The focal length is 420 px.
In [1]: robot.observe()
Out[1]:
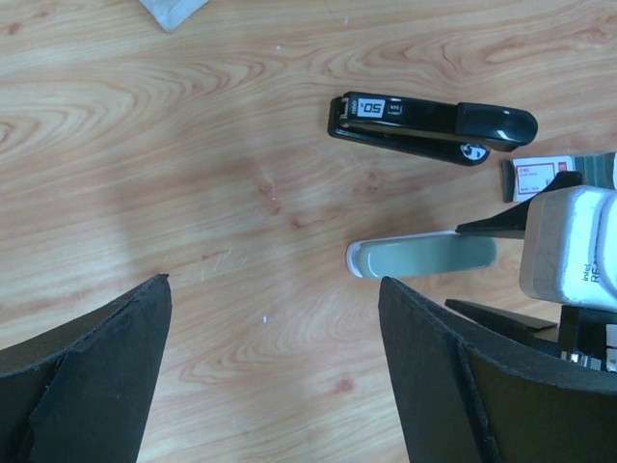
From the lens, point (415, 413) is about 112 mm away.
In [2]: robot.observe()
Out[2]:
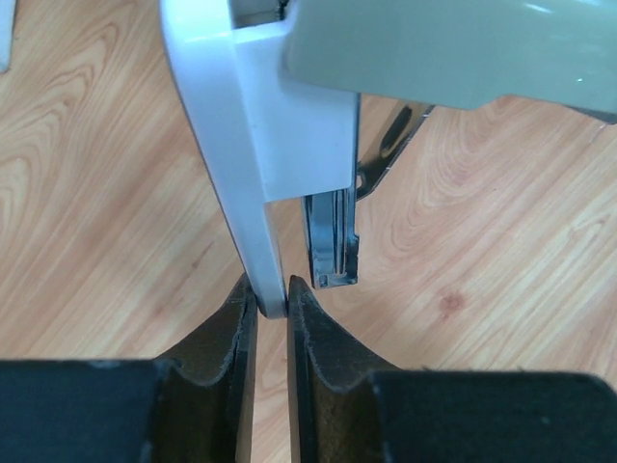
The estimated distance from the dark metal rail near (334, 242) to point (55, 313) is 226 mm.
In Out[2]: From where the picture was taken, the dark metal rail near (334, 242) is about 113 mm away.
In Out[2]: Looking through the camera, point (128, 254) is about 253 mm away.
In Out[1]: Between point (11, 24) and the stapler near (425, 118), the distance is 299 mm.
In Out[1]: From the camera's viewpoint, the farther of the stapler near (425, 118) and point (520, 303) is point (520, 303).
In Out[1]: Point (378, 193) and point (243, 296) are 142 mm apart.
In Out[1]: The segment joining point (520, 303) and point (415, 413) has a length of 340 mm.
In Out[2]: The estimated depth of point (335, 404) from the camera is 48 mm.
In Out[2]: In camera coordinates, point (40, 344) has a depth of 254 mm.
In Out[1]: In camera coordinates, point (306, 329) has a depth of 339 mm.
